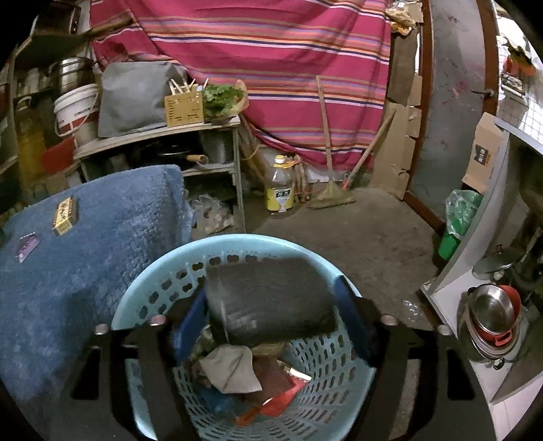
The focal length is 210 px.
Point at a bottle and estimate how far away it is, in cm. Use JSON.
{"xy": [280, 193], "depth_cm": 106.7}
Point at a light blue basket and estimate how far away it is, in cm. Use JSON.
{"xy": [332, 392], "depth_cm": 15.5}
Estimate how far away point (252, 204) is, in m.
1.229
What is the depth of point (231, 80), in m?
0.909
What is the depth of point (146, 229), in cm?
27.6
